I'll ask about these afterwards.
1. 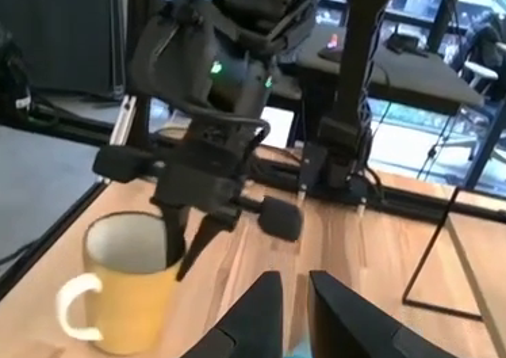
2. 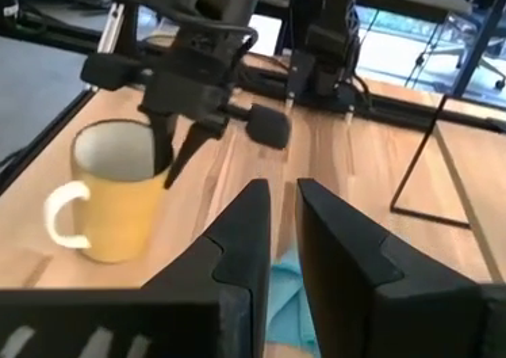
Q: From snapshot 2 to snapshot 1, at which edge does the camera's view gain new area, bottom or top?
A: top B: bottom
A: A
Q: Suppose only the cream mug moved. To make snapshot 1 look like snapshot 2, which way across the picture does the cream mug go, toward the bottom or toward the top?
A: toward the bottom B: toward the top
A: B
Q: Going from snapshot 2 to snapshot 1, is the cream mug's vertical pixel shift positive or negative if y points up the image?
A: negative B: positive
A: A
